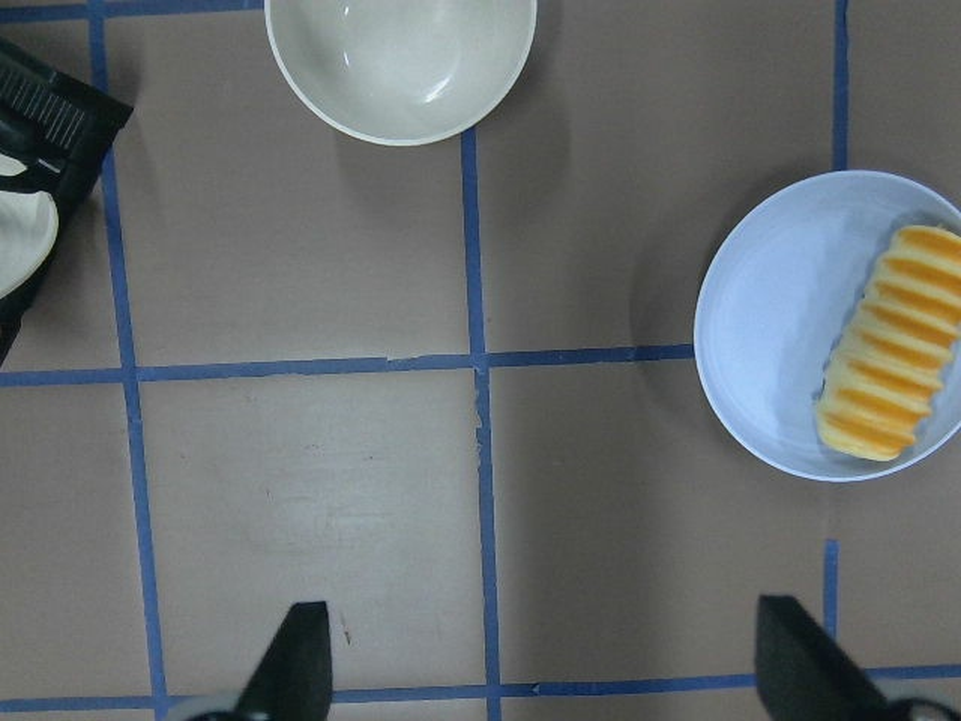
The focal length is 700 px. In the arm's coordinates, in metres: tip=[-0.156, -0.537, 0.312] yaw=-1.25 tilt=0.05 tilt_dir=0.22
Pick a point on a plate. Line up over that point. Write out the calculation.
Plate: pixel (759, 323)
Spot straight below the gripper: (504, 416)
Gap right in the image ~ 0.172 m
Gap up in the image ~ 0.061 m
Image right, in the arm's axes = (cos(yaw), sin(yaw)) = (cos(-1.25), sin(-1.25)) = (0.315, -0.949)
Image up, in the arm's axes = (-sin(yaw), cos(yaw)) = (0.949, 0.315)
Move = gap right * image right + gap up * image up = 0.172 * (0.315, -0.949) + 0.061 * (0.949, 0.315) = (0.112, -0.144) m
Target = tip + move = (-0.156, -0.537) + (0.112, -0.144) = (-0.044, -0.681) m
Length of the move = sqrt(0.112**2 + (-0.144)**2) = 0.182 m
Lined up to begin with (within 0.02 m)? 0.182 >= 0.02, so no
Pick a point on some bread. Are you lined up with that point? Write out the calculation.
Bread: pixel (894, 365)
Spot straight below the gripper: (504, 416)
Gap right in the image ~ 0.241 m
Gap up in the image ~ 0.034 m
Image right, in the arm's axes = (cos(yaw), sin(yaw)) = (cos(-1.25), sin(-1.25)) = (0.315, -0.949)
Image up, in the arm's axes = (-sin(yaw), cos(yaw)) = (0.949, 0.315)
Move = gap right * image right + gap up * image up = 0.241 * (0.315, -0.949) + 0.034 * (0.949, 0.315) = (0.108, -0.218) m
Target = tip + move = (-0.156, -0.537) + (0.108, -0.218) = (-0.048, -0.755) m
Length of the move = sqrt(0.108**2 + (-0.218)**2) = 0.243 m
Lined up (within 0.02 m)? 0.243 >= 0.02, so no
